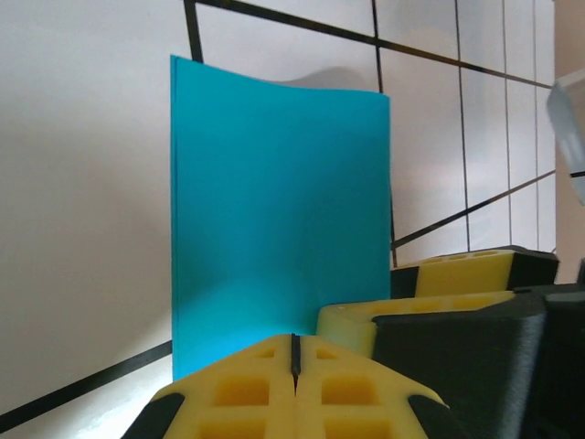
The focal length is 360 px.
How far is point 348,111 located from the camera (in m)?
0.146

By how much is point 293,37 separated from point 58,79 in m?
0.083

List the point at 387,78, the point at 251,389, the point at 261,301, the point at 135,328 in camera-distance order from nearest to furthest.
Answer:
the point at 251,389, the point at 135,328, the point at 261,301, the point at 387,78

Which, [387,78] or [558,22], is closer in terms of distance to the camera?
[387,78]

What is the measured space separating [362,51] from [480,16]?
0.163 m

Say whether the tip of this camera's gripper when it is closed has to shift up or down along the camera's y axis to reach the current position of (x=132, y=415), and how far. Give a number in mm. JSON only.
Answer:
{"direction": "down", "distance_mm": 19}

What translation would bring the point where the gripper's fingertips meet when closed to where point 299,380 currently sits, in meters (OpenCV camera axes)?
(0.000, -0.004, -0.025)

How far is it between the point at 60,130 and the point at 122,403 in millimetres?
71

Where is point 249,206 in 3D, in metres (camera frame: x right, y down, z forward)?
(-0.014, -0.005, 0.121)

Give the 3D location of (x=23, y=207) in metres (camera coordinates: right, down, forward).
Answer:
(-0.059, -0.003, 0.079)

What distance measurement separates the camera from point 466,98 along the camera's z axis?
25.0 cm

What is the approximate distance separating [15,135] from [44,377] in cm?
5.5

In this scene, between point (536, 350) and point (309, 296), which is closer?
point (536, 350)

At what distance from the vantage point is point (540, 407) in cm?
8.6

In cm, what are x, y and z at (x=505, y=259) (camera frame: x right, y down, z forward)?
(9.1, 1.6, 15.2)

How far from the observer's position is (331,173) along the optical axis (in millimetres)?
143

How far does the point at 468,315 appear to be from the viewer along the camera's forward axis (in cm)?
8.4

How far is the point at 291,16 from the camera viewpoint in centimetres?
13.3

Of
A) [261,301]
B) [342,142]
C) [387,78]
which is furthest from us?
[387,78]

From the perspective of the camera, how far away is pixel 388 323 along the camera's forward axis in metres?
0.092

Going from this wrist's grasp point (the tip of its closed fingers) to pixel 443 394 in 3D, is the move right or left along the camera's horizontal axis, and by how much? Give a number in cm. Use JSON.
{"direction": "right", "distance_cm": 3.5}

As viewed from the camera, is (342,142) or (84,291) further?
(342,142)

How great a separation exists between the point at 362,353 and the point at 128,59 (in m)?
0.099

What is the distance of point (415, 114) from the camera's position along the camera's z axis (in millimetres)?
199

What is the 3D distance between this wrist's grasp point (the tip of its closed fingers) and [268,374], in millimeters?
24

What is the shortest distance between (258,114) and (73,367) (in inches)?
3.55

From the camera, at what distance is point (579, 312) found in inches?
3.02
